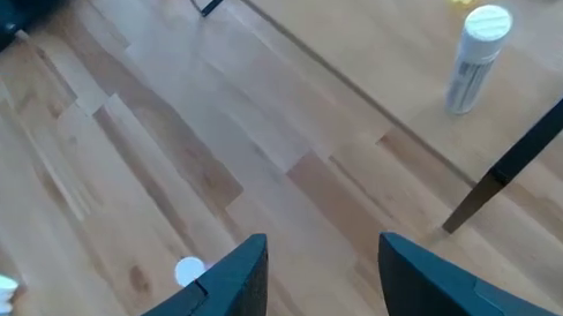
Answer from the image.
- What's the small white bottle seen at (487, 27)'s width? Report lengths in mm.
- 17 mm
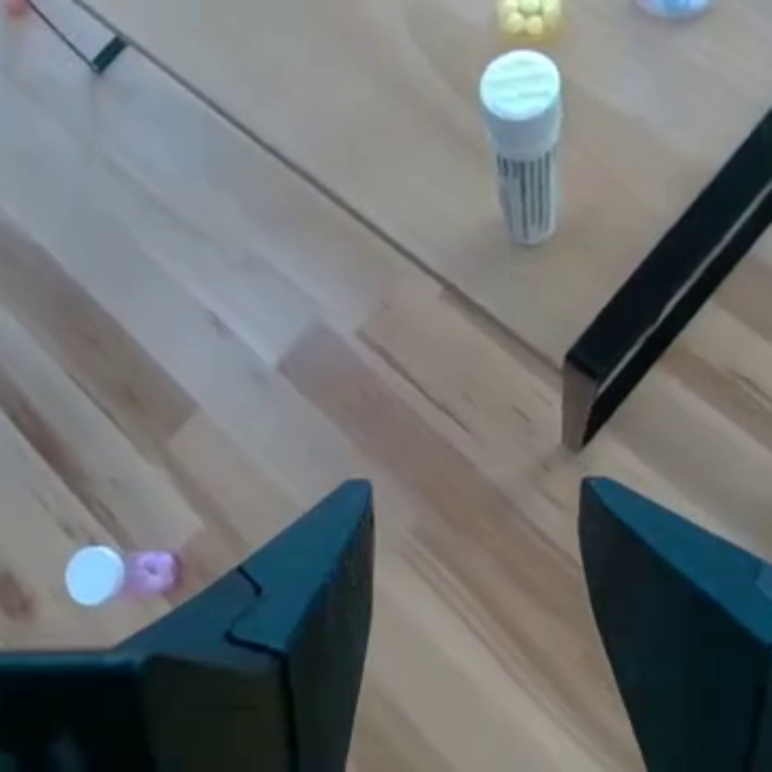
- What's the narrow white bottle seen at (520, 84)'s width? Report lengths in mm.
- 15 mm
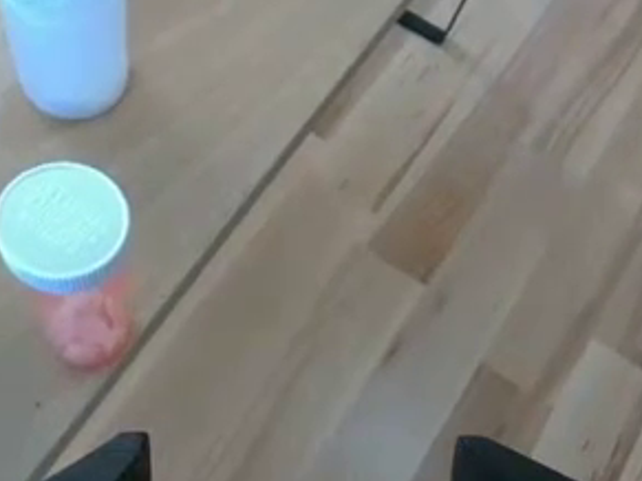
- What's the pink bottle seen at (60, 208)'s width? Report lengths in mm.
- 21 mm
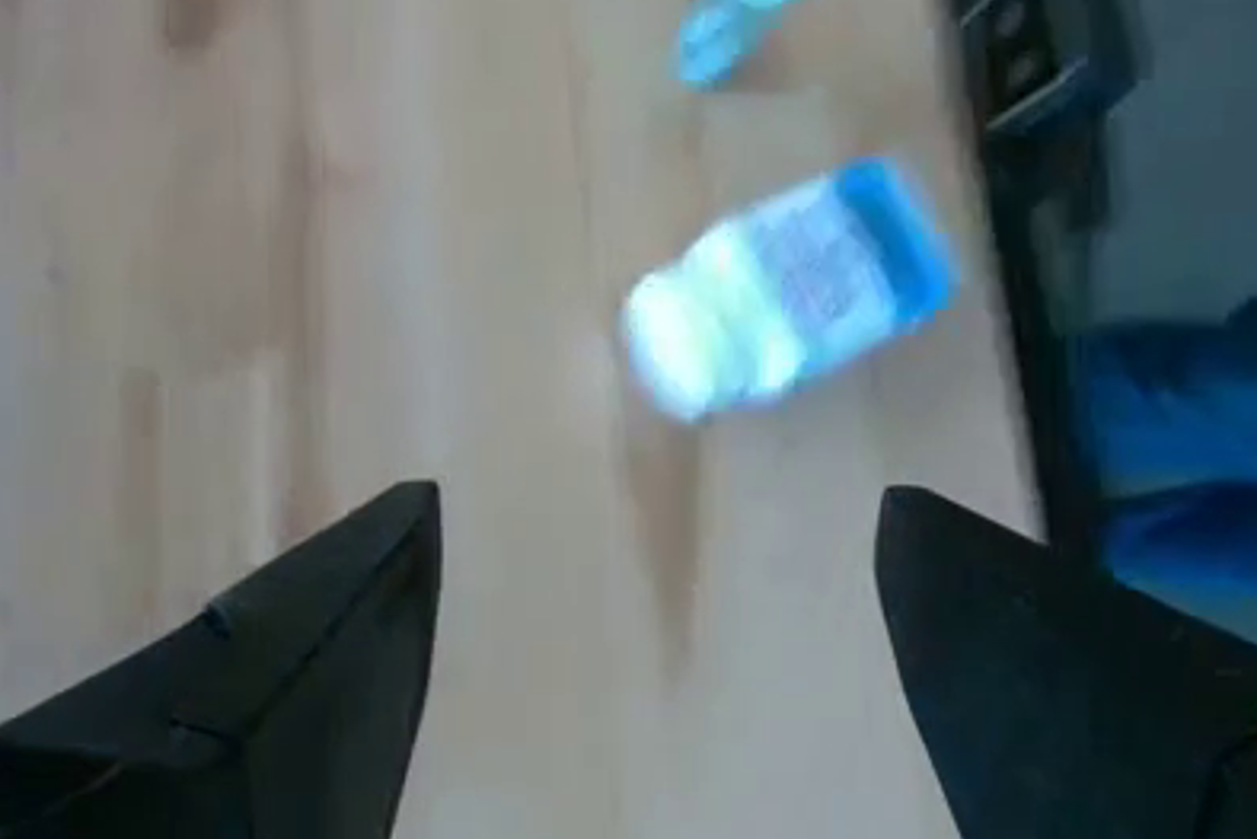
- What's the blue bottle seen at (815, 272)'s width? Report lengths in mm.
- 49 mm
